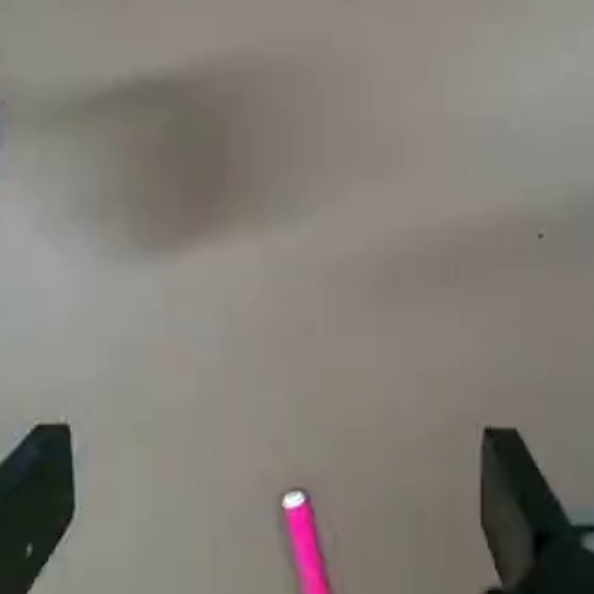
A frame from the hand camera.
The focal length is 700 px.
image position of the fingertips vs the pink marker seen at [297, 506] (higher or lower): Higher.
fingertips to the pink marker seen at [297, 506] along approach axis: 29.2cm.
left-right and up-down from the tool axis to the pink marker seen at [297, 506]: Left 1.1cm, then down 18.7cm.
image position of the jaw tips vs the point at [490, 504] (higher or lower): Higher.
